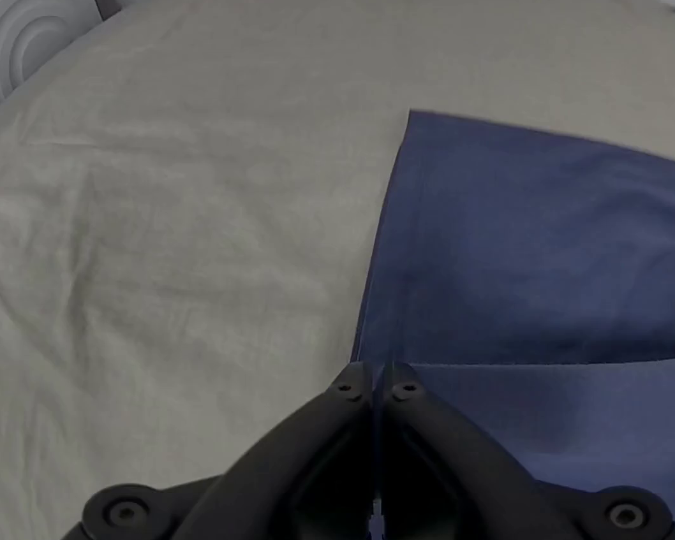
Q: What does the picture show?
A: A black robot gripper is over a piece of dark blue cloth lying on a wrinkled, greyish-beige sheet.
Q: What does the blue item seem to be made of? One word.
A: Fabric
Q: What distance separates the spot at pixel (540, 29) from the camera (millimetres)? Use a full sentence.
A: As far as I can tell, the spot at pixel (540, 29) is 356 millimetres from the camera.
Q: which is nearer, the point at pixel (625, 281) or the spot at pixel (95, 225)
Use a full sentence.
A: Looking at the point at pixel (625, 281) and the spot at pixel (95, 225), what sits nearer the lens is the point at pixel (625, 281).
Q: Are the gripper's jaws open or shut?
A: The gripper's jaws are shut.
